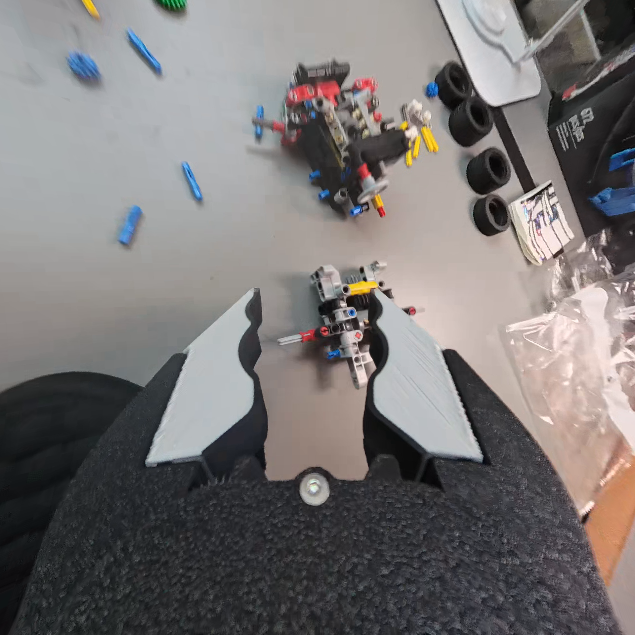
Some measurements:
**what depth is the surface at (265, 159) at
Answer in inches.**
7.9 inches

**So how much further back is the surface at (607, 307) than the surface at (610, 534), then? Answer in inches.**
1.9 inches

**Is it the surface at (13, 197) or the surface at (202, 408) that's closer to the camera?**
the surface at (202, 408)

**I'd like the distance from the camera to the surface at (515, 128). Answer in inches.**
13.7 inches

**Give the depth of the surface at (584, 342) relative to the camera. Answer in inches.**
12.0 inches

